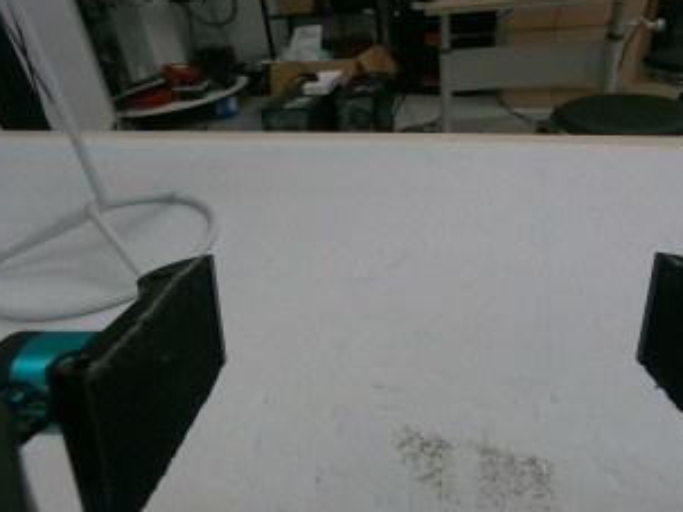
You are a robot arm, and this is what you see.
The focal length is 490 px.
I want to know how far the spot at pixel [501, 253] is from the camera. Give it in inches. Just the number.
10.2
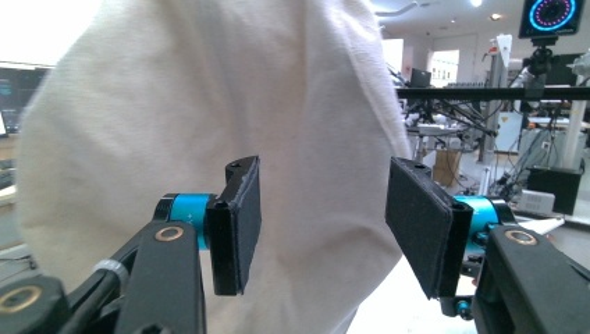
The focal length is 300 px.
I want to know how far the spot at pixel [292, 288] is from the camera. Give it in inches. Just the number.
6.6
